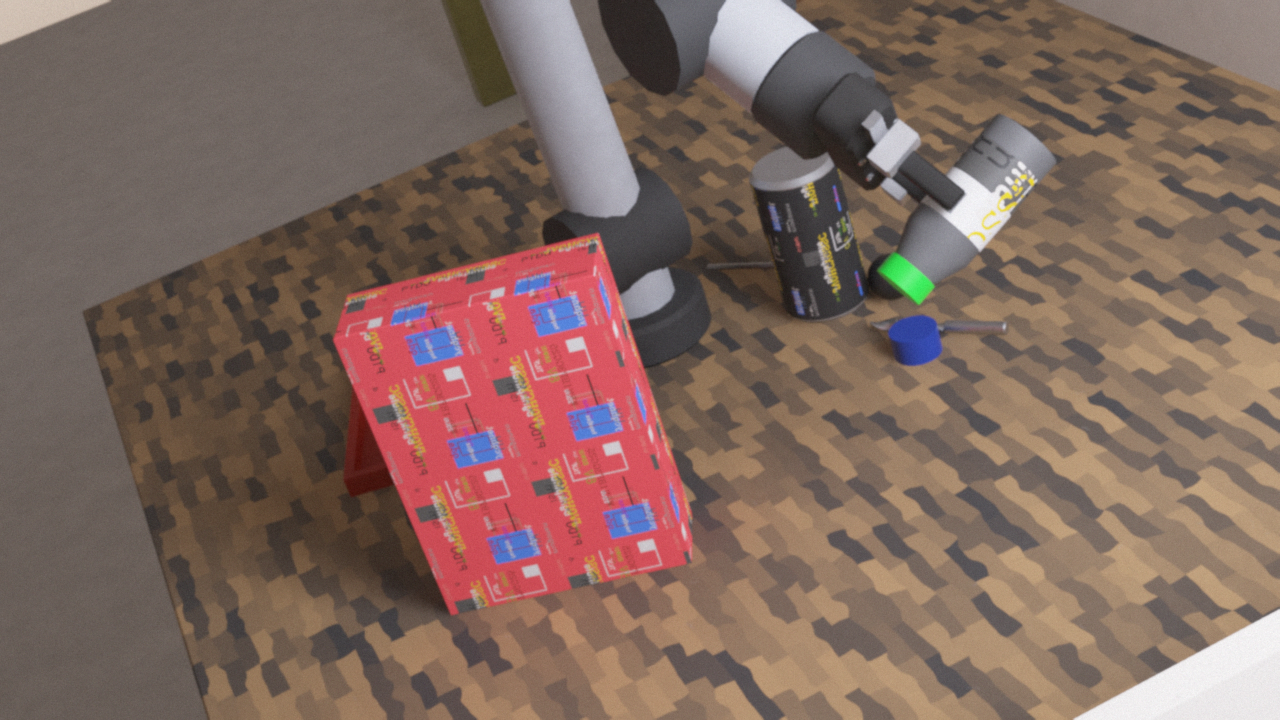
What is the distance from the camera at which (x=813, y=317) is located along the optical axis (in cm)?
140.9

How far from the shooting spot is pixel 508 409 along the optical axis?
3.762 ft

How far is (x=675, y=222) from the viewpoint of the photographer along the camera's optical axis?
55.31 inches

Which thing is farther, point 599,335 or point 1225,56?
point 1225,56

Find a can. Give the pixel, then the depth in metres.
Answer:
(809, 235), 1.371 metres

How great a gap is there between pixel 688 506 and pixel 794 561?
0.098m

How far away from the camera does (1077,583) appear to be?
1085mm

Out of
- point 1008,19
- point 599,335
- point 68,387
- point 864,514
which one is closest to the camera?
point 599,335

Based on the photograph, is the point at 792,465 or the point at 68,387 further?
the point at 68,387

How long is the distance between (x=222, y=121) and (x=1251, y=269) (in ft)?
11.018

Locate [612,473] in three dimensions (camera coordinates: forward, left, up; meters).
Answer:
(1.170, 0.017, -0.071)

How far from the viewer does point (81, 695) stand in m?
2.526

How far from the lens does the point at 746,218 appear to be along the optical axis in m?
1.595

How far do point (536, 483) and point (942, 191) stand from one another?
0.331 m

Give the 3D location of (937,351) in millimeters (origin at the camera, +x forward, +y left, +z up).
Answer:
(1328, -211, 6)

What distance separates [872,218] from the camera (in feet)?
5.024

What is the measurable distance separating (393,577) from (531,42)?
1.277 feet

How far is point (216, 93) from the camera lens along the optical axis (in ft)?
14.797
